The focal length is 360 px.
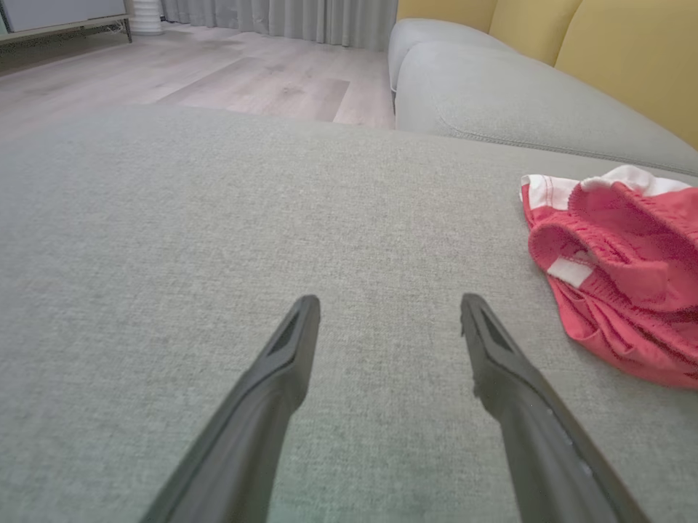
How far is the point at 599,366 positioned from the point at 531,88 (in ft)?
2.513

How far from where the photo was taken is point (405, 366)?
0.494 ft

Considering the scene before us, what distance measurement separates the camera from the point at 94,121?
14.06 inches

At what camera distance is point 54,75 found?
1.756 metres

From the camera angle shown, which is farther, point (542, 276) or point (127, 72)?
point (127, 72)

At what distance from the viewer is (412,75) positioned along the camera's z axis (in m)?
1.078

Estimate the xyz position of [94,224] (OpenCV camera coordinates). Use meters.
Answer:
(-0.143, -0.020, 0.213)

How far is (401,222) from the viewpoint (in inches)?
8.97

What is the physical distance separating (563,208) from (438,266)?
110 millimetres

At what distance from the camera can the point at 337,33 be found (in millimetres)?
3264

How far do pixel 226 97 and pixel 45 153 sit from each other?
1.577m

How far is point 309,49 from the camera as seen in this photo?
2934mm

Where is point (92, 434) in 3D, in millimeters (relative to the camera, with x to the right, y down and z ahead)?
(-90, 61, 129)

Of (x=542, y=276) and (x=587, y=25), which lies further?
(x=587, y=25)

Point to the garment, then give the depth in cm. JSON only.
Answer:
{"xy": [687, 290], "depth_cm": 14.3}

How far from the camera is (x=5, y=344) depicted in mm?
153

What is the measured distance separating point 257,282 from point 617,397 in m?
0.176

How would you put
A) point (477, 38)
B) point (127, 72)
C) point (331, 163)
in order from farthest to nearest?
1. point (127, 72)
2. point (477, 38)
3. point (331, 163)
